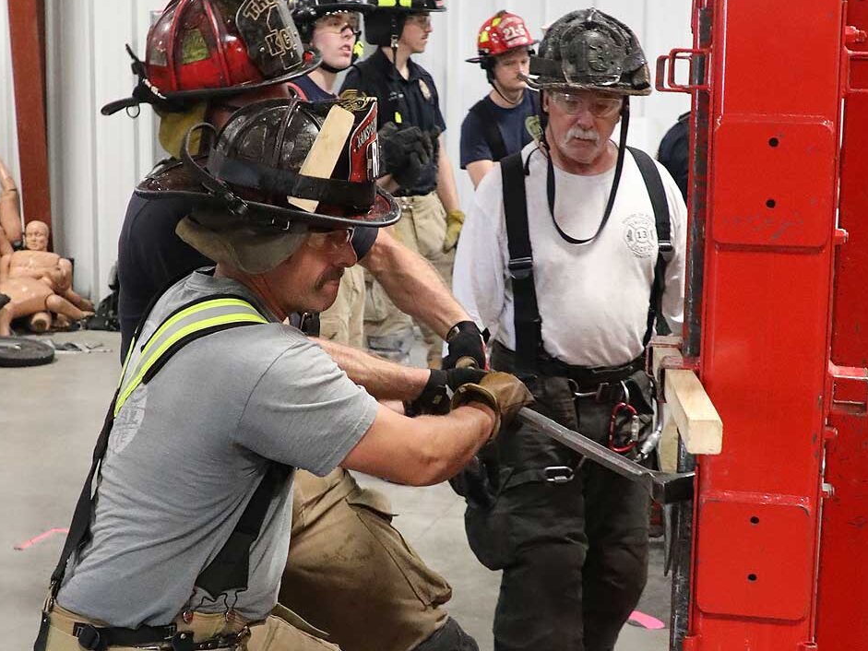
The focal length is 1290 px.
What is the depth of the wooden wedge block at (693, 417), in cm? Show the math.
Edges: (672, 369), (714, 455)
Real size ≈ 13.5 cm
Size in pixels = sqrt((714 - 672)^2 + (455 - 369)^2) = 96 px
Depth = focal length * real size / size in pixels = 1290 * 13.5 / 96 = 181.4 cm
